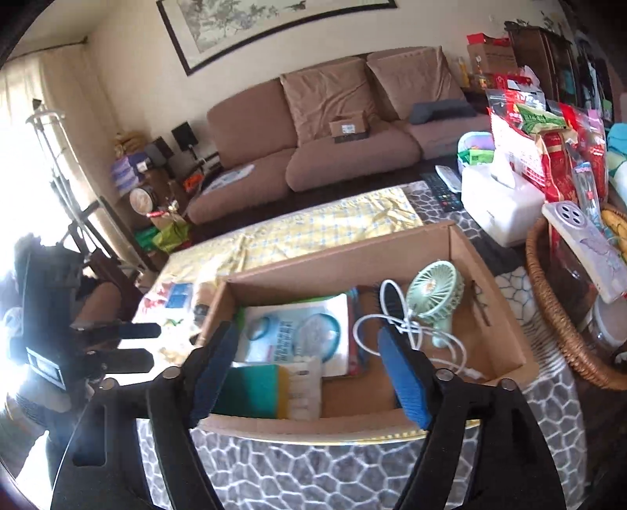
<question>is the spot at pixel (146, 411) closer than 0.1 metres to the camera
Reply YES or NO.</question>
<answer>YES</answer>
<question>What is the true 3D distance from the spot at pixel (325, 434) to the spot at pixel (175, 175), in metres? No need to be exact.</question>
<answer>approx. 2.07 metres</answer>
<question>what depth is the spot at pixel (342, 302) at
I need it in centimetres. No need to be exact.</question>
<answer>approx. 33 centimetres</answer>
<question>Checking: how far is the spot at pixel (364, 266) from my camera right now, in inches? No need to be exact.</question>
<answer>approx. 13 inches</answer>
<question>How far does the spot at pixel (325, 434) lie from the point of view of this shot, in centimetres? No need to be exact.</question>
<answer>approx. 15 centimetres</answer>
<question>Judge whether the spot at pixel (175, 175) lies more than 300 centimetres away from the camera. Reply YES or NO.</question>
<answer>NO</answer>
